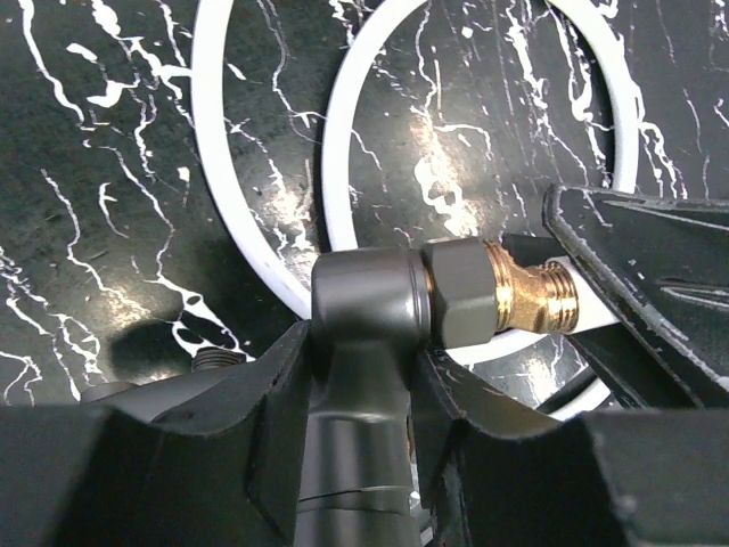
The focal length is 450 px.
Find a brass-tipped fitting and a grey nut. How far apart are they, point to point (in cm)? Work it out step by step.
Brass-tipped fitting: pixel (535, 295), depth ≈ 11.5 cm
Grey nut: pixel (459, 264), depth ≈ 10.8 cm
Gap in the image plane ≈ 2.3 cm
Depth gap = 11.5 − 10.8 = 0.7 cm
Total distance = √(gap in the image plane² + depth gap²) = √(2.3² + 0.7²) = 2.4 cm
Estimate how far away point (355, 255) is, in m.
0.112
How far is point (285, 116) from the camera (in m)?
0.240
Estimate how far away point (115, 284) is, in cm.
22.2
